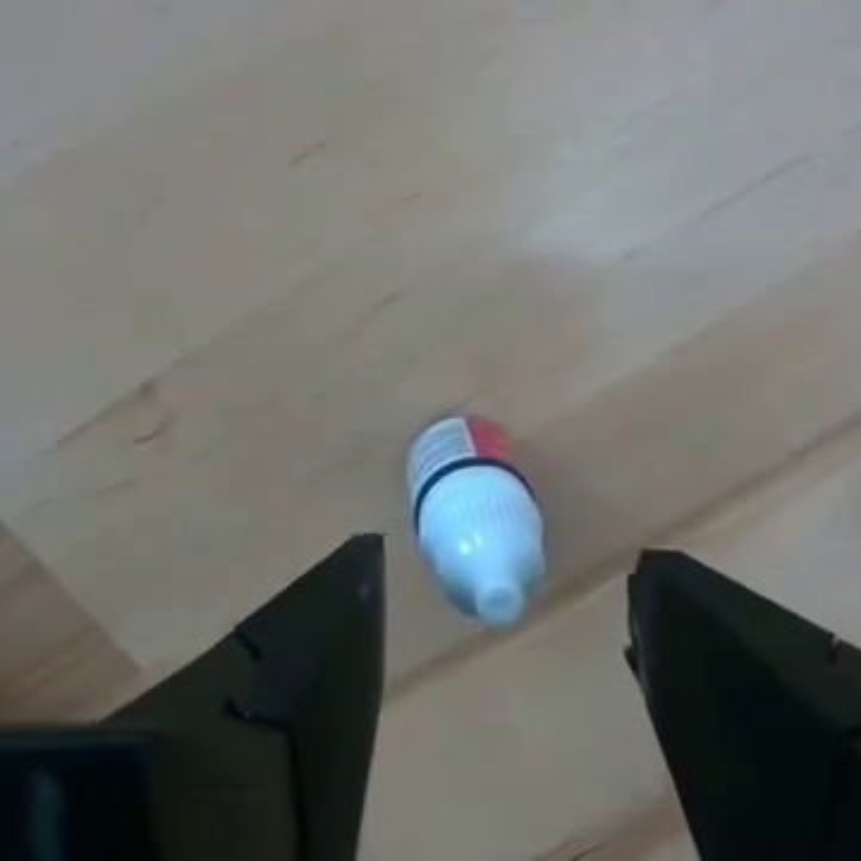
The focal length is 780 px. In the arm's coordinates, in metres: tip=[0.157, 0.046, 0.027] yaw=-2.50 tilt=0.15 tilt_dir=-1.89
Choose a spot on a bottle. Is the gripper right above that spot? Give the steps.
Bottle: at (472, 513)
Going straight down, the gripper lands at: (518, 572)
Offset right in the image ≈ -0.008 m
Offset up in the image ≈ 0.010 m
Image right, in the arm's axes = (cos(yaw), sin(yaw)) = (cos(-2.50), sin(-2.50)) = (-0.801, -0.598)
Image up, in the arm's axes = (-sin(yaw), cos(yaw)) = (0.598, -0.801)
Move = offset right × image right + offset up × image up = -0.008 × (-0.801, -0.598) + 0.010 × (0.598, -0.801) = (0.012, -0.003) m
Goal = tip + move = (0.157, 0.046) + (0.012, -0.003) = (0.169, 0.043) m
Length of the move = √(0.012² + (-0.003)²) = 0.012 m
Lined up (within 0.02 m)? 0.012 < 0.02, so yes
